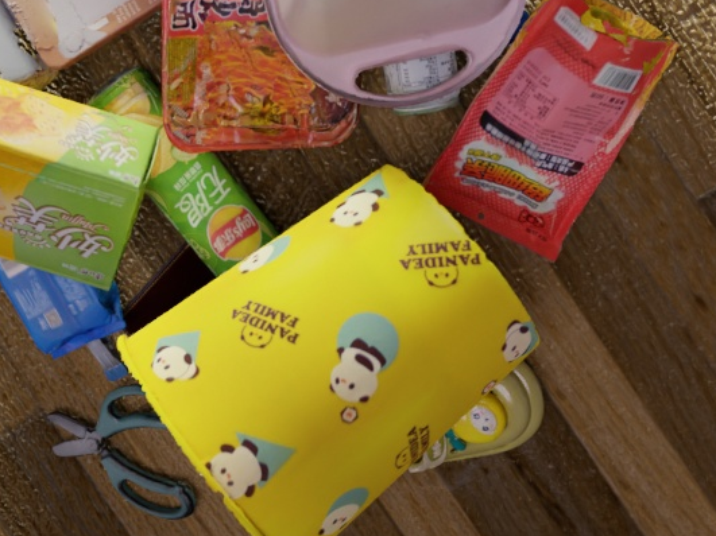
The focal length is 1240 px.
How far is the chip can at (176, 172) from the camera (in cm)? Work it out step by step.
Opposite edges: (108, 84), (248, 256)
Real span across the view ≈ 19.4 cm
Span in pixels = √((248 - 108)² + (256 - 84)²) = 222 px
Depth = focal length × real span / span in pixels = 1240 × 19.4 / 222 = 108.4 cm
